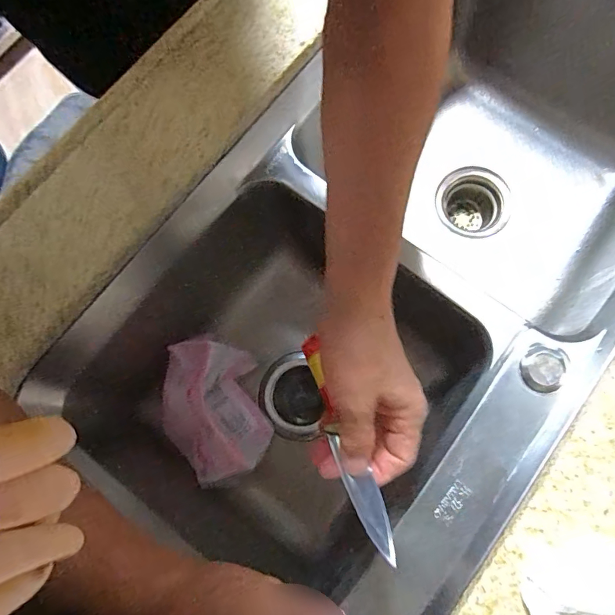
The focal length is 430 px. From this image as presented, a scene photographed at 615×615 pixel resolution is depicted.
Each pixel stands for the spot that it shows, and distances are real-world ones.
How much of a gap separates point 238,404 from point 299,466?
0.334 ft

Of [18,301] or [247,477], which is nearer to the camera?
[18,301]

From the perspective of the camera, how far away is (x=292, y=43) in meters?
0.426

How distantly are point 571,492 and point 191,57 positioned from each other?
0.495 metres

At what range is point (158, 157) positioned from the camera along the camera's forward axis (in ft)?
1.324

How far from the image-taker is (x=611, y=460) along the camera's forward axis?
11.47 inches

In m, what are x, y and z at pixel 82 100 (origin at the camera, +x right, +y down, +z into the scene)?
(-0.651, -0.604, 1.415)

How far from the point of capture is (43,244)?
39.8 cm

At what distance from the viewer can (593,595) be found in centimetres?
26.4

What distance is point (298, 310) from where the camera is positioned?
54.1 cm

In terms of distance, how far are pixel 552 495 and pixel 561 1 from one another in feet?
1.731

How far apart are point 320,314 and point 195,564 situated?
1.023ft

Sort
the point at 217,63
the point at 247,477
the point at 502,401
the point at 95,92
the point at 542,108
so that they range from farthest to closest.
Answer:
the point at 95,92, the point at 542,108, the point at 247,477, the point at 217,63, the point at 502,401

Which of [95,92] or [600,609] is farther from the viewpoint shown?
[95,92]

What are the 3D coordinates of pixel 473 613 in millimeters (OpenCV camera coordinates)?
(118, 218, 278)

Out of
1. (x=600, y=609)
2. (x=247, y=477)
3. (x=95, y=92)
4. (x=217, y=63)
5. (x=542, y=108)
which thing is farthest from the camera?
(x=95, y=92)

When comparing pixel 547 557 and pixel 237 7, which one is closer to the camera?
pixel 547 557

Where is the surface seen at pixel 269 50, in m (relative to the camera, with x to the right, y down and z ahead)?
(-0.030, -0.237, 0.425)

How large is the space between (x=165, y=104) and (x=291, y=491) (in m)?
0.410

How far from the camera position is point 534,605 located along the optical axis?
27.1 centimetres

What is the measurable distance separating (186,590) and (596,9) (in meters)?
0.671

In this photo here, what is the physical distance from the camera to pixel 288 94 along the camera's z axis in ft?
1.484

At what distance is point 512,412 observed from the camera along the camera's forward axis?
1.113 ft
